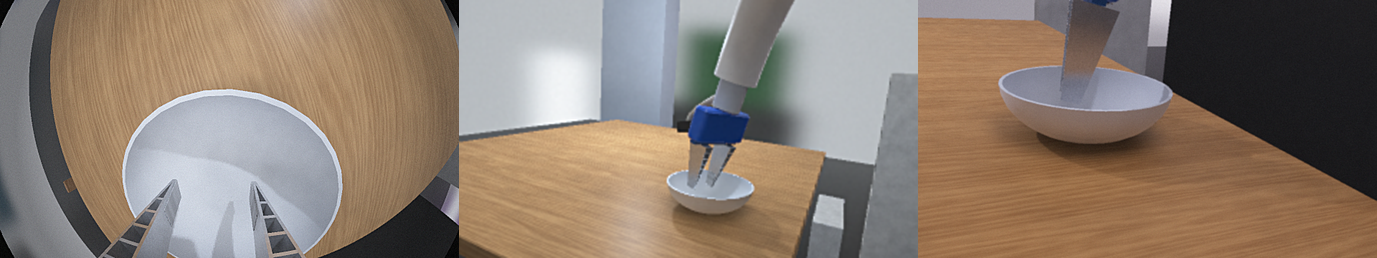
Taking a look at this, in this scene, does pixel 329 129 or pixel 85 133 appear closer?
pixel 329 129

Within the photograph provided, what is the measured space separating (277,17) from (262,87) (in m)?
0.06

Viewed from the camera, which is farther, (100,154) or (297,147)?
(100,154)

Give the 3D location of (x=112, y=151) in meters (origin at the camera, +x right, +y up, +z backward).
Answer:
(-0.136, -0.026, -0.146)

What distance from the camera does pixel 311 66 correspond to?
0.357 ft

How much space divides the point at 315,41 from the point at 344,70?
3.6 cm

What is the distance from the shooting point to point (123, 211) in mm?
164

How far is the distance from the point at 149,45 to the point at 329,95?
0.17 metres

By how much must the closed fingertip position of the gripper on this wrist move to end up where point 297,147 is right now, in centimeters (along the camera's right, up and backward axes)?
(5.8, 2.8, -0.4)

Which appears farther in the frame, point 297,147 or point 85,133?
point 85,133

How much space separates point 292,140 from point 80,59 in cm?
27.8

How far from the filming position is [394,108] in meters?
0.10

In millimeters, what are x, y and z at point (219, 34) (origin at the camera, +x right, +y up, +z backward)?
(-9, 78, -112)

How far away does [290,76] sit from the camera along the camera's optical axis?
0.11 m

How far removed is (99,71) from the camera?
0.13 meters

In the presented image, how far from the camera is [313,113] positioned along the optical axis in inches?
4.54

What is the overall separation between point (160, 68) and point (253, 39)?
8.4cm

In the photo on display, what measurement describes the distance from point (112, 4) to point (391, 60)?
1.121ft

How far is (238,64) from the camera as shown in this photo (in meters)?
0.12

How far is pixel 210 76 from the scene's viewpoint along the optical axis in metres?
0.12

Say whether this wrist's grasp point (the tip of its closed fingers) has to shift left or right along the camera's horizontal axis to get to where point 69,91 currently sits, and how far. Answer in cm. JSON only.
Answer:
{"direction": "left", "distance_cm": 23.2}

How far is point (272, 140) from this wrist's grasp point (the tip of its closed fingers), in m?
0.05

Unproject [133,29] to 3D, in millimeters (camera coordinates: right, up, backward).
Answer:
(-101, 105, -118)

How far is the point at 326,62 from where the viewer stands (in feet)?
0.35
